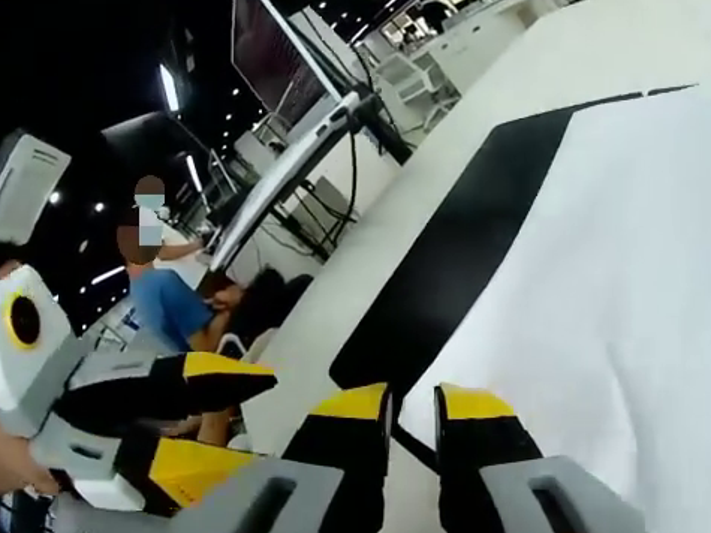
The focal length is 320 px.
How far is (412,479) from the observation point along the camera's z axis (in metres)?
0.135

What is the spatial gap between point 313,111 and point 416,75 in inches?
107.48

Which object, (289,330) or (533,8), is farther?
(533,8)

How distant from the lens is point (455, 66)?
7.024ft

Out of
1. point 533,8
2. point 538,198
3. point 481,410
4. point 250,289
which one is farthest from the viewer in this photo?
point 533,8

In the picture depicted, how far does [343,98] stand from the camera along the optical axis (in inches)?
13.37

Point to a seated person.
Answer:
(171, 297)

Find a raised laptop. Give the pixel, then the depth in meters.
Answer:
(276, 56), 0.359 meters

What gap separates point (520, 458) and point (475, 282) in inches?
5.63

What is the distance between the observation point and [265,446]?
0.255 metres

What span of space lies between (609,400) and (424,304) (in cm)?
14.6

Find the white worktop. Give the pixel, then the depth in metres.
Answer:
(633,35), 0.205 metres

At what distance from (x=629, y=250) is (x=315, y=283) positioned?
360 mm

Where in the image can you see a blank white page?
[633,291]

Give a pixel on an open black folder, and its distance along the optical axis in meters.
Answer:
(454, 261), 0.226 meters

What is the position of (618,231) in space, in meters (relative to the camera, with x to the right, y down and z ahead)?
(0.136, -0.017, 0.122)

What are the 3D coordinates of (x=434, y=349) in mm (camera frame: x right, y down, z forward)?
(47, 51, 185)

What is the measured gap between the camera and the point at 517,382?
0.125 metres

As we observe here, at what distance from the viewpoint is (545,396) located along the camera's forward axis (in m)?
0.109

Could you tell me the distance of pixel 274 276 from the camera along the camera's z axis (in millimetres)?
1635

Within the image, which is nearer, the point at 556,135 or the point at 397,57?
the point at 556,135

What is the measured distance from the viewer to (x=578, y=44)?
306mm
